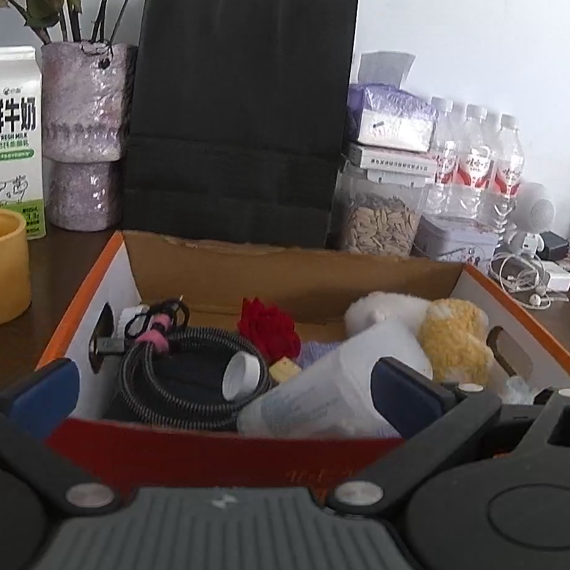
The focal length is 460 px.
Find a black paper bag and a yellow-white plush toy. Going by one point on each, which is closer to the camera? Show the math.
Black paper bag: pixel (240, 92), depth ≈ 51.0 cm
Yellow-white plush toy: pixel (451, 333), depth ≈ 30.2 cm
Comparison: 30.2 < 51.0
Closer: yellow-white plush toy
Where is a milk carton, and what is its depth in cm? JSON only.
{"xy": [8, 69], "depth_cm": 45.2}
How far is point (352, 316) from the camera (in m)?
0.358
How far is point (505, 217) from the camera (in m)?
0.622
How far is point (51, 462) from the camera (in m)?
0.065
